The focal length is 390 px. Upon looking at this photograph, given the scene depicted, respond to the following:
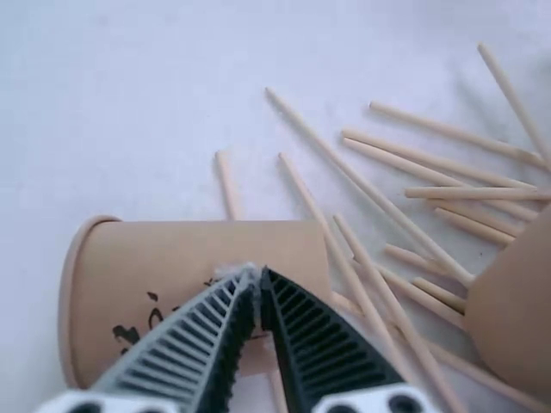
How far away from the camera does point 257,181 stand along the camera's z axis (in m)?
0.190

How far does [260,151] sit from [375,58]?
0.268 ft

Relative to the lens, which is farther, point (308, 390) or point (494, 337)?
point (494, 337)

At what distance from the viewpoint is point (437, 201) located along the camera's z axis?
6.82 inches

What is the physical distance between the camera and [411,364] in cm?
14.8

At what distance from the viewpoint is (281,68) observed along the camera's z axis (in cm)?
21.7

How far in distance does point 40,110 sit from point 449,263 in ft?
0.750

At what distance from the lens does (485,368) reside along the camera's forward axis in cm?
14.4

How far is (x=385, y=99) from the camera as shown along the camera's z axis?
200mm

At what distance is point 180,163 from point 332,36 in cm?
11.1

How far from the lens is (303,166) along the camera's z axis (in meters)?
0.191

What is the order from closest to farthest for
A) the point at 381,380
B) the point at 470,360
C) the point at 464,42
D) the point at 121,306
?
the point at 381,380 → the point at 121,306 → the point at 470,360 → the point at 464,42

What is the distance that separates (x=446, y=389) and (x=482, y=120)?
12.3 centimetres

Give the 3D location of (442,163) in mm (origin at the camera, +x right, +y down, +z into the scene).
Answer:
(80, -17, 179)

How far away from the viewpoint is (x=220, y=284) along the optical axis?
0.386ft

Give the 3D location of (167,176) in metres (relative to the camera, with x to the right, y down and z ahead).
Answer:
(-0.051, -0.013, 0.198)

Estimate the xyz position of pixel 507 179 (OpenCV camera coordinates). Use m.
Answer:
(0.105, -0.010, 0.172)

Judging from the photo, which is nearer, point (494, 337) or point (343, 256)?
point (494, 337)

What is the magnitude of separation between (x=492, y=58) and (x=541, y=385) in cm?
15.7

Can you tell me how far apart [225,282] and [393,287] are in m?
0.077

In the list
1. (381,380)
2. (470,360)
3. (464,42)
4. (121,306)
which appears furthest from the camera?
(464,42)

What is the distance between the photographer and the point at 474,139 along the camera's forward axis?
184 millimetres
